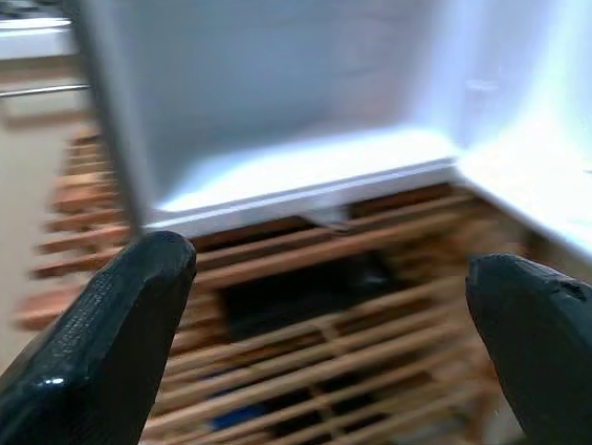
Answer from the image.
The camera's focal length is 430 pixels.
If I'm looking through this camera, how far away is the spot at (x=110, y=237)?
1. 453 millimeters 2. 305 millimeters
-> 1
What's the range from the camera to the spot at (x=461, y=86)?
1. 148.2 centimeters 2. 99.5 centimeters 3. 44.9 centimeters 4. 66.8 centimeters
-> 3
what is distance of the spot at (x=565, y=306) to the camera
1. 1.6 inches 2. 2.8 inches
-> 2
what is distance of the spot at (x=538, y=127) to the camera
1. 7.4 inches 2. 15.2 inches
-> 2
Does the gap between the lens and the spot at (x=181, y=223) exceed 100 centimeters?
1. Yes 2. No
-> 2
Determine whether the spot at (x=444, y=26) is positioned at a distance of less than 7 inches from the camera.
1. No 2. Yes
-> 1
